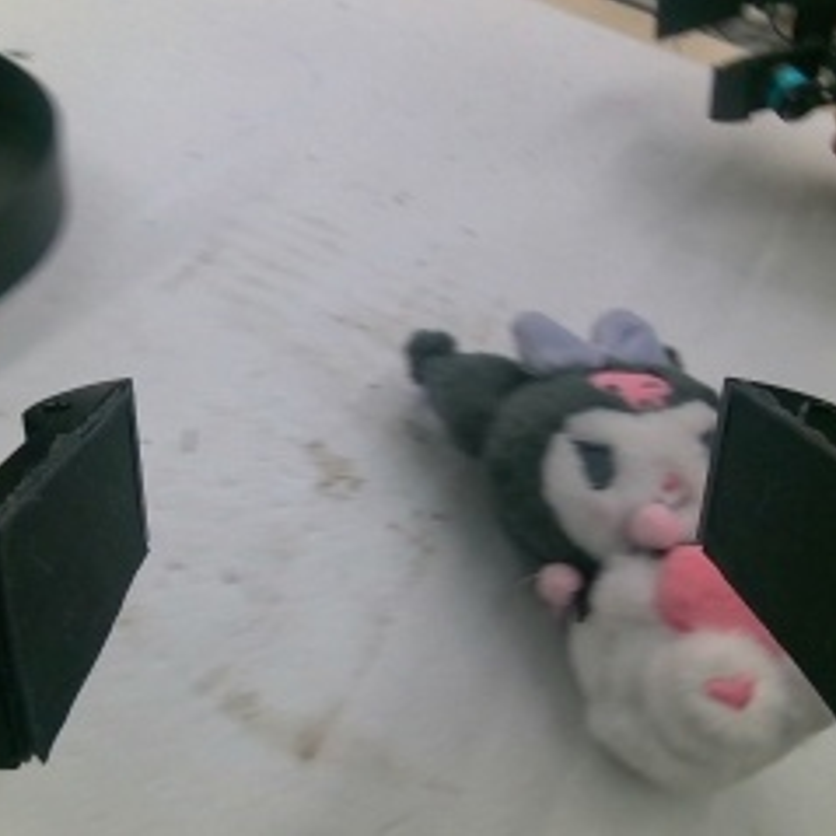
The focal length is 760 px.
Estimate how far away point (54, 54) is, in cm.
34.7
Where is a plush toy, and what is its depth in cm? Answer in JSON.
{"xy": [585, 421], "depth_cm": 17.7}
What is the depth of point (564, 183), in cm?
34.9
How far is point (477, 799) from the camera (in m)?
0.167
